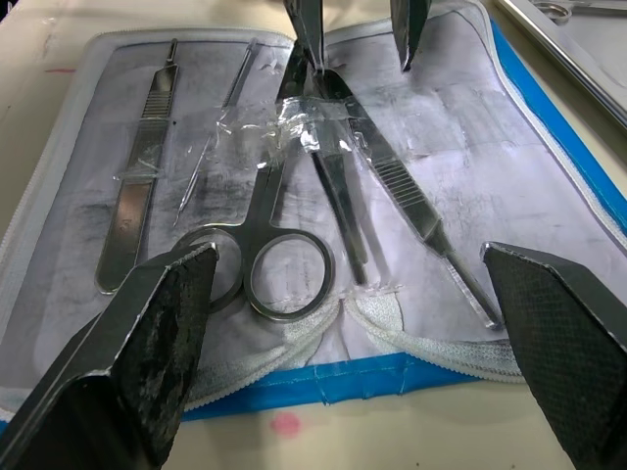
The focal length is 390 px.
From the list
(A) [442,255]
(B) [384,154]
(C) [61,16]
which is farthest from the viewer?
(C) [61,16]

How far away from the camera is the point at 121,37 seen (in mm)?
178

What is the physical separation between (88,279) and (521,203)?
0.12m

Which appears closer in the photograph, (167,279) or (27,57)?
(167,279)

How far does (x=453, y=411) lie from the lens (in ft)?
0.27

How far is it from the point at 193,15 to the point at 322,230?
6.09 inches

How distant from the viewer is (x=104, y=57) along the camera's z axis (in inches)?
6.63

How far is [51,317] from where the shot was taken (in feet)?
0.31

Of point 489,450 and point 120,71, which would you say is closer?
point 489,450

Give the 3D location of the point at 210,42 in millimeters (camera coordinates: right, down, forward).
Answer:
(-47, -83, 173)

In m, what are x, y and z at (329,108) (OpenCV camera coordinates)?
(0.006, -0.044, 0.142)

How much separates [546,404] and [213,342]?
0.07m

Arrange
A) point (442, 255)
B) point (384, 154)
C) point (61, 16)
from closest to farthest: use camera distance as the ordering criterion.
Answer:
point (442, 255) → point (384, 154) → point (61, 16)

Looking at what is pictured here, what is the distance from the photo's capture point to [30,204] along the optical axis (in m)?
0.12

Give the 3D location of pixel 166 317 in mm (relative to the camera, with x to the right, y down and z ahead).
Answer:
(-27, 16, 70)

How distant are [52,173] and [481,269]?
133mm

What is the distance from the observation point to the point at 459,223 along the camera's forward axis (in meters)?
0.11

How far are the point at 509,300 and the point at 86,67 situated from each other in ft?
0.60

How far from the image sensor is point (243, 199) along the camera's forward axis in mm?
116

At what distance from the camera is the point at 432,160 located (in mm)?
126

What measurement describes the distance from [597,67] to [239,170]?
6.32 inches

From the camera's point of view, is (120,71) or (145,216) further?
(120,71)

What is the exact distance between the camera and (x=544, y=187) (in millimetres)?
119
